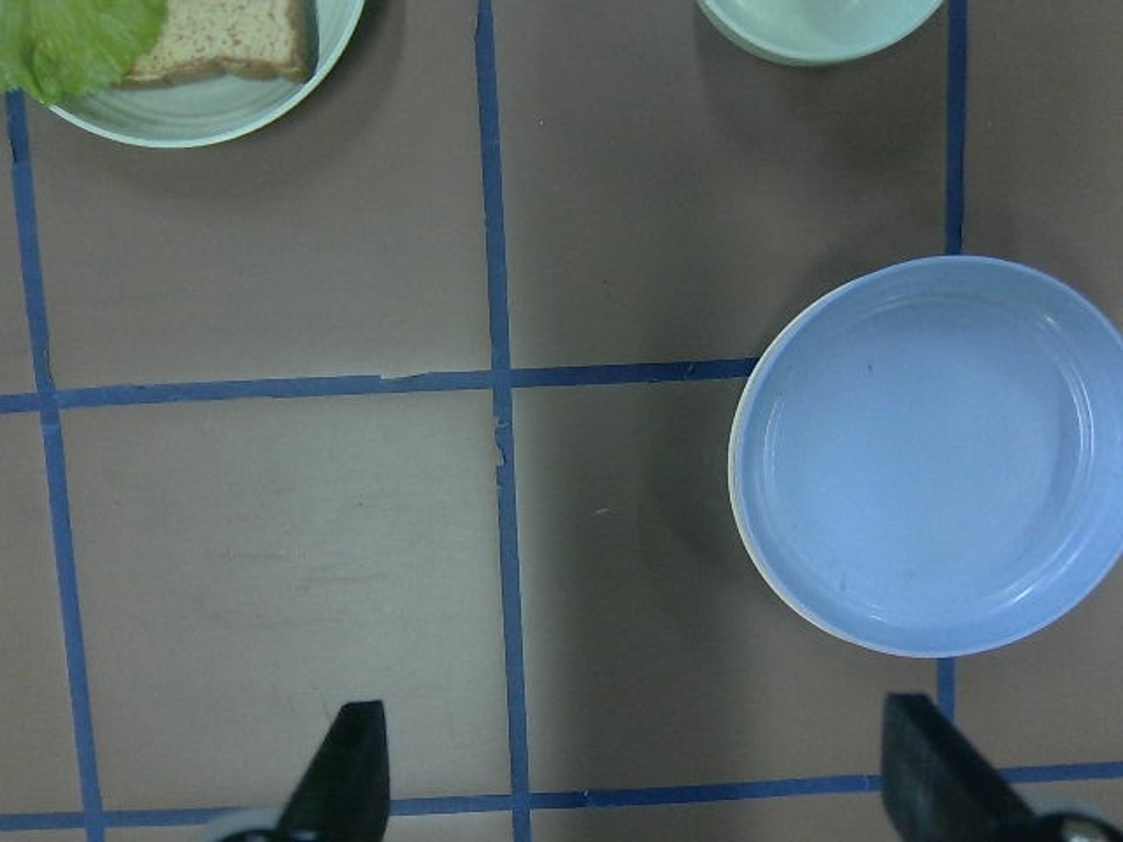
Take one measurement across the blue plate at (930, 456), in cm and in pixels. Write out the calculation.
Actual size ≈ 20.7 cm
Opposite edges: (925, 258), (925, 656)
Apparent size = 656 − 258 = 398 px
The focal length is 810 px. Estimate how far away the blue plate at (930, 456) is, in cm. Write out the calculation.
Depth = focal length × actual size ÷ apparent size = 810 × 20.7 ÷ 398 = 42.1 cm
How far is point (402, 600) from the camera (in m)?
0.451
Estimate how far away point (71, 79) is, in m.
0.387
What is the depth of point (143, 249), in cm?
42.8
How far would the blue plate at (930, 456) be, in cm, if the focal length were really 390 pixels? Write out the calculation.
Depth = focal length × actual size ÷ apparent size = 390 × 20.7 ÷ 398 = 20.3 cm
